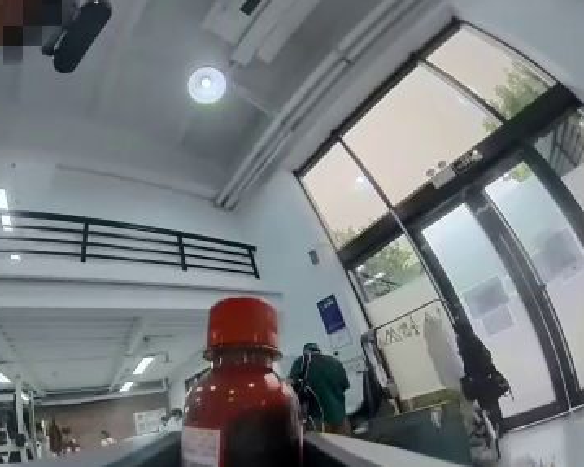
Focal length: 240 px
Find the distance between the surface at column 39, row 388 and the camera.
Approx. 2664 mm
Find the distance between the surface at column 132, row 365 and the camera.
Approx. 3322 mm
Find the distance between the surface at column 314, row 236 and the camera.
Approx. 3403 mm
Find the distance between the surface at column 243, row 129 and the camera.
Approx. 4582 mm
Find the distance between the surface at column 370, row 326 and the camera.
Approx. 2809 mm
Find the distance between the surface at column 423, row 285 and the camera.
Approx. 2606 mm
